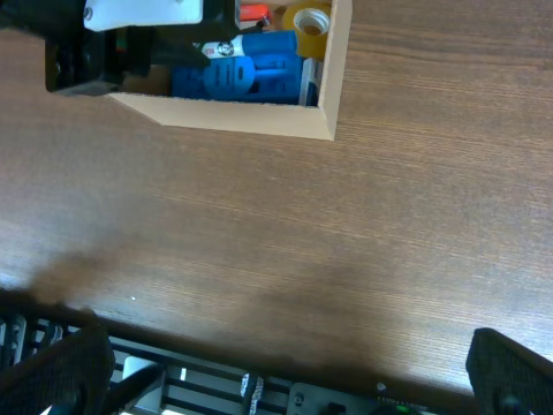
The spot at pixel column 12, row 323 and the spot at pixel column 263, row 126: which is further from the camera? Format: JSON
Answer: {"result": "spot at pixel column 12, row 323"}
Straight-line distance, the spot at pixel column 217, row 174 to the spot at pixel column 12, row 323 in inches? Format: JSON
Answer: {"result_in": 11.1}
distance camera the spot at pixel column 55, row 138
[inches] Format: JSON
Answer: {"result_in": 17.8}
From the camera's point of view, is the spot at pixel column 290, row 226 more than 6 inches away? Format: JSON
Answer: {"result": true}
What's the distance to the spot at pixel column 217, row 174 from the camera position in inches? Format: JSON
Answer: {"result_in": 15.8}
